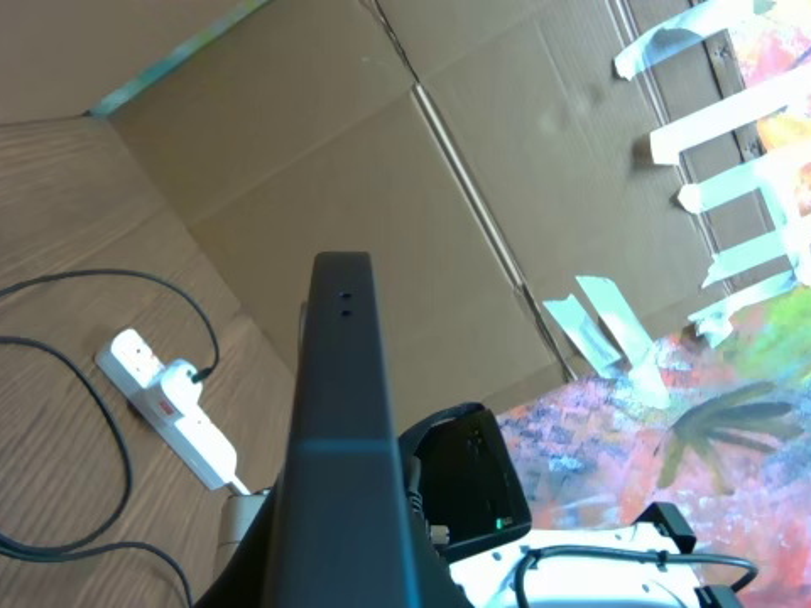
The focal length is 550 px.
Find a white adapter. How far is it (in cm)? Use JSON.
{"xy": [159, 387], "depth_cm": 56.3}
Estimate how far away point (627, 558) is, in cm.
35.2
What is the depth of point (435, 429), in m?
0.270
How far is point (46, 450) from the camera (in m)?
0.457
